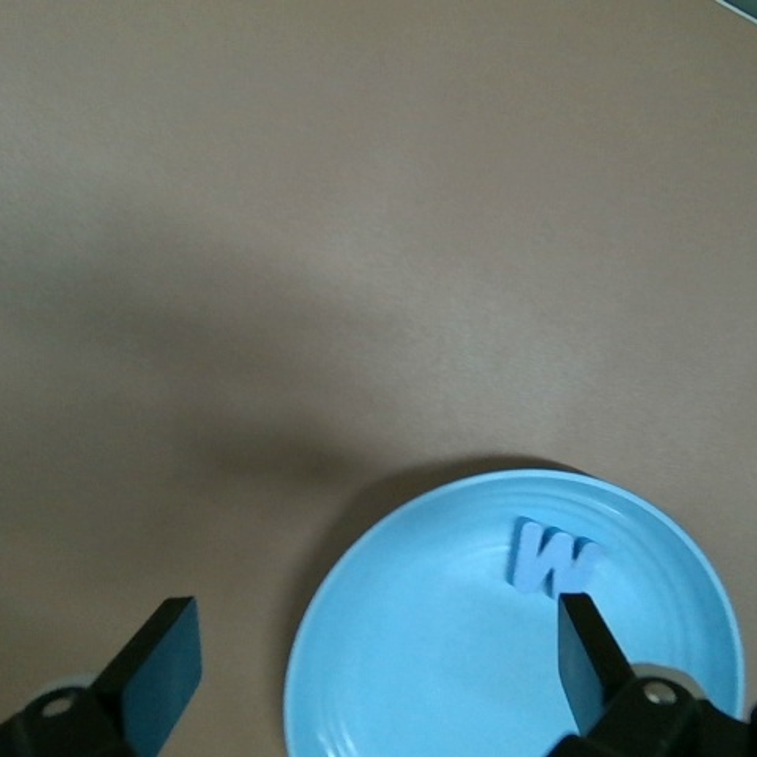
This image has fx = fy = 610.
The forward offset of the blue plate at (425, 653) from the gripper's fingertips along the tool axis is 96 mm.
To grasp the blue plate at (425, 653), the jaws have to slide right.
